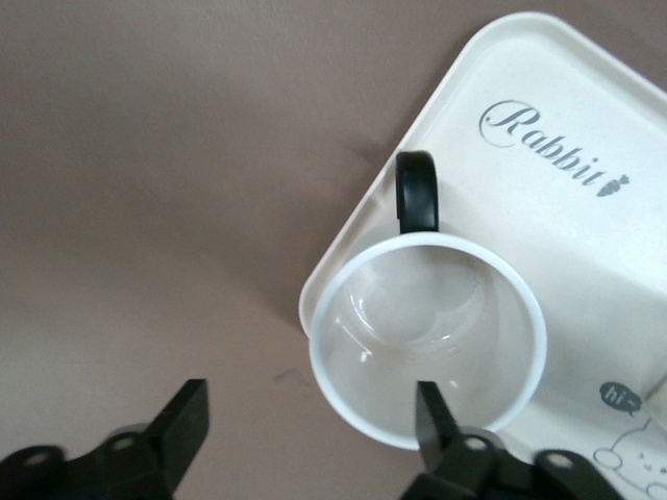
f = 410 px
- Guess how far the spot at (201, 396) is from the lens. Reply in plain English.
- The spot at (201, 396) sits 148 millimeters from the camera.
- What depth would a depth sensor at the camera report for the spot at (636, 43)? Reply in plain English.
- The spot at (636, 43) appears at a camera distance of 206 millimeters.
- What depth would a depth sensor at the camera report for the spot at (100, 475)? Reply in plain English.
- From where the picture was taken, the spot at (100, 475) is about 96 millimeters away.
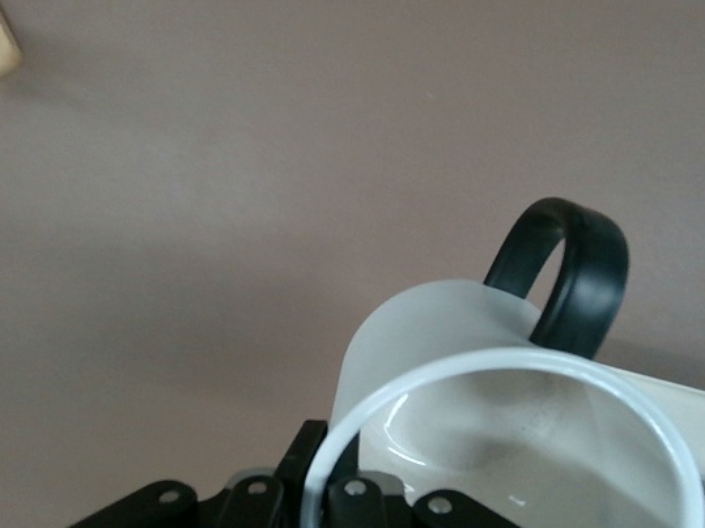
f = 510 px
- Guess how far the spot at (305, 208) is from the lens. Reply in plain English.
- The spot at (305, 208) sits 440 millimeters from the camera.
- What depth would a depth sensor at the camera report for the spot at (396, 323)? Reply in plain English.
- The spot at (396, 323) appears at a camera distance of 149 millimeters.
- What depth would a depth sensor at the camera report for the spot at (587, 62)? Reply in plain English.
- From where the picture was taken, the spot at (587, 62) is about 410 millimeters away.
